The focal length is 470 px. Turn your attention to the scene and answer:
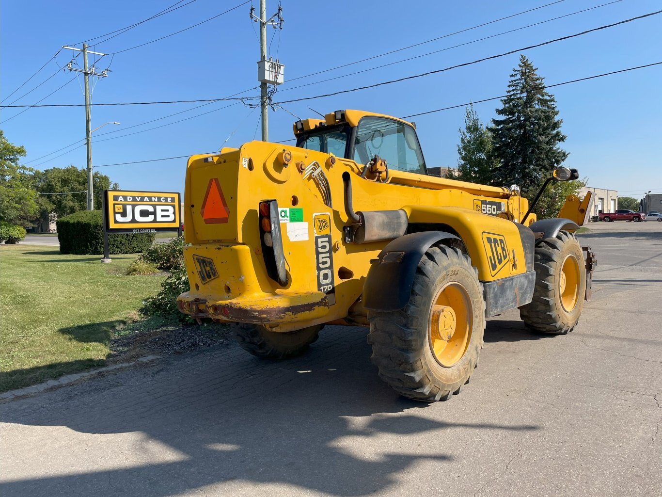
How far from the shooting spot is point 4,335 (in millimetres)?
6590

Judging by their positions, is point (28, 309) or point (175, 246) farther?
point (175, 246)

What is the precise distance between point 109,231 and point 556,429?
15240mm

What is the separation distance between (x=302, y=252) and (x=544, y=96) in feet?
120

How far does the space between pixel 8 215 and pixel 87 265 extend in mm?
24736

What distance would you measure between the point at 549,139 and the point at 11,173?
38755 millimetres

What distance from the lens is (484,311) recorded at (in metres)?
4.52

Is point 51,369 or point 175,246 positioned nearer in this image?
point 51,369

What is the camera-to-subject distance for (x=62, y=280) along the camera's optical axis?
11875 millimetres

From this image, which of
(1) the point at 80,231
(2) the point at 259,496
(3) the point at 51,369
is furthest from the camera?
(1) the point at 80,231

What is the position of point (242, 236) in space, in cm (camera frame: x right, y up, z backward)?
(-70, 10, -376)

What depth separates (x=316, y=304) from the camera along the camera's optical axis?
12.7ft

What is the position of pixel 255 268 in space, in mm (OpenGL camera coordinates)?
(-606, -163, -3783)

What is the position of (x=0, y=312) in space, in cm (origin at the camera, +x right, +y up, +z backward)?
(-564, -108, -809)

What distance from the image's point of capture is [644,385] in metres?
4.34

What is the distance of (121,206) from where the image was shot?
15.8 metres

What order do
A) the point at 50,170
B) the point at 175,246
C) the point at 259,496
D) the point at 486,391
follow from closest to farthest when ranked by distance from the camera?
1. the point at 259,496
2. the point at 486,391
3. the point at 175,246
4. the point at 50,170

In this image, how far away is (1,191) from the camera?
1270 inches

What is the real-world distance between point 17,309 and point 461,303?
25.6 ft

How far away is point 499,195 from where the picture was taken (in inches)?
267

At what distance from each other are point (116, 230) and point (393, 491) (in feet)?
49.8

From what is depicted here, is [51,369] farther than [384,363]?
Yes

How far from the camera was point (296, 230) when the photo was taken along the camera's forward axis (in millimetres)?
3930
